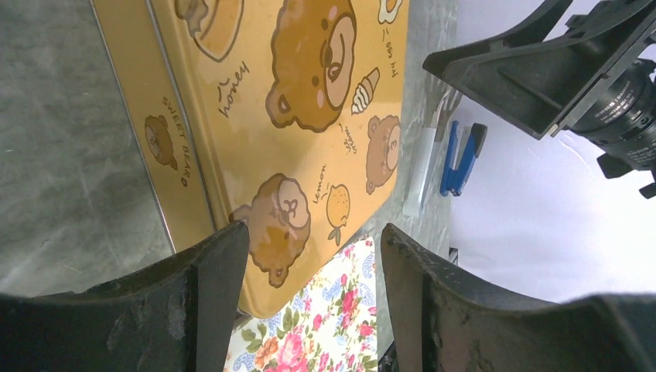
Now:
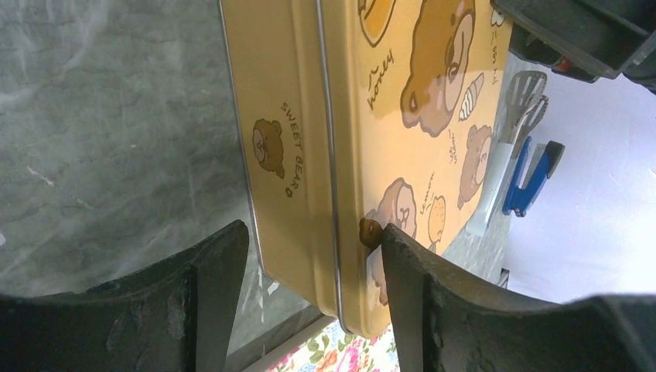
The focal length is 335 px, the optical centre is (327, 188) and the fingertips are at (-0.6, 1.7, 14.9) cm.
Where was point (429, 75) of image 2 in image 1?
[301, 78]
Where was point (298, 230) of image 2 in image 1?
[198, 216]
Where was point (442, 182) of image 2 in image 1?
[339, 172]
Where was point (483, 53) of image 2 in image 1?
[373, 49]
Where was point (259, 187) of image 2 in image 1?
[160, 182]
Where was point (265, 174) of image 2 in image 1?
[162, 168]
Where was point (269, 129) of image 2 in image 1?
[157, 124]
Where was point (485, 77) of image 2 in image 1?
[381, 71]
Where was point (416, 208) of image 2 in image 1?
[307, 198]
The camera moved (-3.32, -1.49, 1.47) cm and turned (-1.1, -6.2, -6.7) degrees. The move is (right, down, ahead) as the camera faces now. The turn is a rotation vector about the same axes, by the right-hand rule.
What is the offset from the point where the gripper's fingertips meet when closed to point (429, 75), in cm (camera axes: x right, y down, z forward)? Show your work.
Match in image 1: (301, 78)
Lens distortion: small
With the camera's turn undone = (301, 78) rotated by (1.1, 6.2, 6.7) degrees = (351, 71)
Disparity in x = 351 - 429 = -78 px
Pixels from centre = 351 - 327 = 24 px
Depth = (focal length * move right - pixels from centre * move ahead) / disparity = (335 * (-3.32) - 24 * 1.47) / (-78) = (-1112.2 - 35.28) / (-78) = -1147.48 / (-78) = 14.7 cm
Right of the camera = (x - centre x) * depth / focal length = (429 - 327) * 14.7 / 335 = 4.5 cm
Down from the camera = (y - centre y) * depth / focal length = (75 - 188) * 14.7 / 335 = -5.0 cm
Offset = (right, down, depth) - fingertips = (4.5, -5.0, 14.7) - (-0.6, 1.7, 14.9) = (5.1, -6.7, -0.2) cm
Is that point where the fingertips would close? no
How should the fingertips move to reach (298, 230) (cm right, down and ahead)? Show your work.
Match in image 1: (198, 216)
Lens distortion: small
With the camera's turn undone = (198, 216) rotated by (1.1, 6.2, 6.7) degrees = (236, 196)
Disparity in x = 236 - 298 = -62 px
Pixels from centre = 236 - 327 = -91 px
Depth = (focal length * move right - pixels from centre * move ahead) / disparity = (335 * (-3.32) - (-91) * 1.47) / (-62) = (-1112.2 - (-133.77)) / (-62) = -978.43 / (-62) = 15.8 cm
Right of the camera = (x - centre x) * depth / focal length = (298 - 327) * 15.8 / 335 = -1.4 cm
Down from the camera = (y - centre y) * depth / focal length = (230 - 188) * 15.8 / 335 = 2.0 cm
Offset = (right, down, depth) - fingertips = (-1.4, 2.0, 15.8) - (-0.6, 1.7, 14.9) = (-0.8, 0.3, 0.9) cm
Is that point where the fingertips would close? yes
